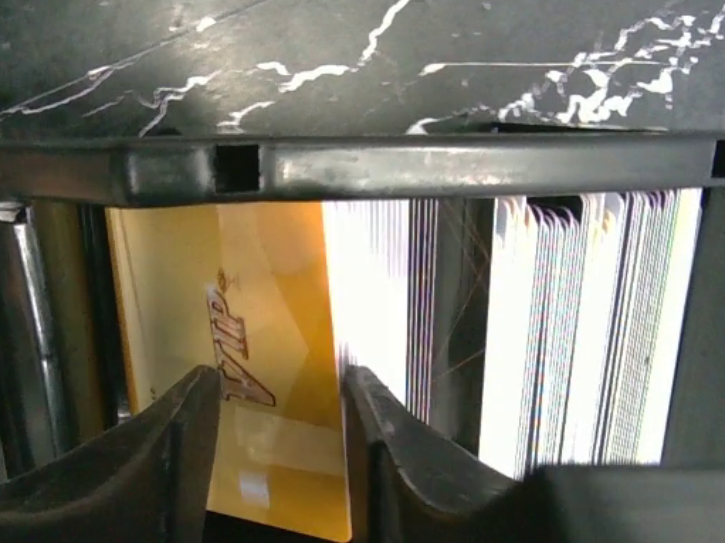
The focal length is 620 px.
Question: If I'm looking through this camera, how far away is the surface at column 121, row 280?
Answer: 13.0cm

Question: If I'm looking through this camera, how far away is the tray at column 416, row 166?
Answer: 9.5cm

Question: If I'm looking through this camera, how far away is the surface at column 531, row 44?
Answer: 18.5cm

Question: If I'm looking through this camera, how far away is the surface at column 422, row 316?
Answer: 13.1cm

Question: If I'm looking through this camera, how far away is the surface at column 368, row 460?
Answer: 9.4cm

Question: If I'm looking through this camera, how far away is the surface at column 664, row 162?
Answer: 10.3cm

